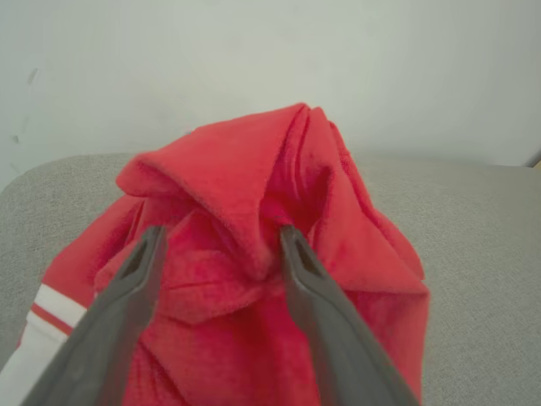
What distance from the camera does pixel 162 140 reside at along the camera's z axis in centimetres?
42.7

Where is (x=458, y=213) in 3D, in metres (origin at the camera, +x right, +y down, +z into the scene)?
(0.184, 0.011, 0.331)

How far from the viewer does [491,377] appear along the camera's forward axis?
196mm

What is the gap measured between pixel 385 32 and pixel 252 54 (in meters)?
0.172

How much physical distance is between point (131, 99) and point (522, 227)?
0.456m

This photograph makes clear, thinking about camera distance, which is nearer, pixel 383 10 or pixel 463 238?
pixel 463 238

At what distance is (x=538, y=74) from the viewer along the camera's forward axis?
0.555m

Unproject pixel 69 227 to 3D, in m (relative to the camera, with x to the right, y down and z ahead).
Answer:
(-0.130, 0.015, 0.191)

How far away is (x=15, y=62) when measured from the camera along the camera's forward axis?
1.001 ft

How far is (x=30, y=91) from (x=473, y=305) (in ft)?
1.530

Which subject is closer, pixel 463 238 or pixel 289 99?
pixel 463 238

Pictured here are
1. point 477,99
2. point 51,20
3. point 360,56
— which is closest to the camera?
point 51,20

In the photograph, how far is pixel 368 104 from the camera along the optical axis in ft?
1.638

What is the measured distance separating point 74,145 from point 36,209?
220mm

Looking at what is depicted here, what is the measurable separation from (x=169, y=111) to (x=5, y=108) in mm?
185

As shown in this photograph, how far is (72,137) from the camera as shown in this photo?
379 millimetres

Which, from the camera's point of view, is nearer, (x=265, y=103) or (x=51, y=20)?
(x=51, y=20)

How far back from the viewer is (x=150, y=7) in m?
0.320

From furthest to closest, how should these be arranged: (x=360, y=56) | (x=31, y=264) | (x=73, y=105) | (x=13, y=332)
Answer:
(x=360, y=56)
(x=73, y=105)
(x=31, y=264)
(x=13, y=332)

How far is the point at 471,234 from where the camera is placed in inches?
12.13

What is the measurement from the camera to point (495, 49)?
491mm

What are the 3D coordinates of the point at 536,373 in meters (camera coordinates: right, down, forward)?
(0.172, 0.110, 0.208)

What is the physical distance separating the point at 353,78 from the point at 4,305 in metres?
0.459
